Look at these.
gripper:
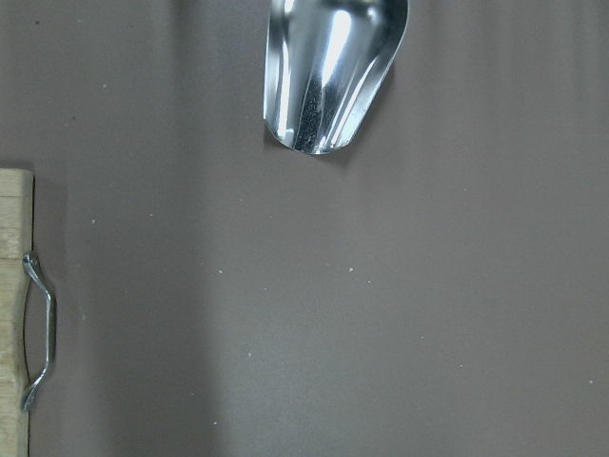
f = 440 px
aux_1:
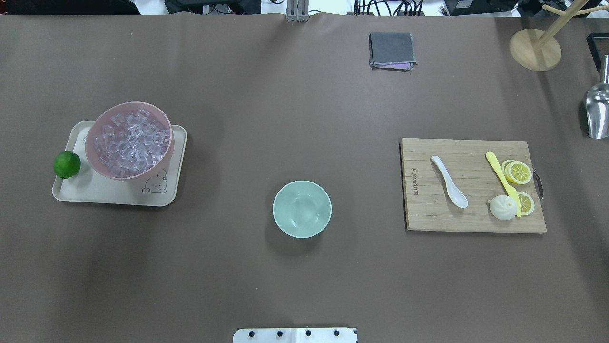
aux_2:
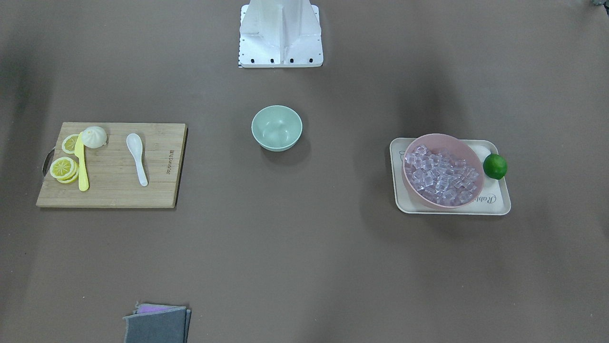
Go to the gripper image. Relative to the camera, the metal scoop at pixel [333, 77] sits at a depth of 32.3 cm.
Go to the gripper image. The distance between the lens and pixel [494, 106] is 35.8 cm.
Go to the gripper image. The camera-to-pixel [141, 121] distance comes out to 33.7 cm.
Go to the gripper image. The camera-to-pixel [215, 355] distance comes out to 34.5 cm.
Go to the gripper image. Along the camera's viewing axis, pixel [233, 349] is 34.6 cm out.
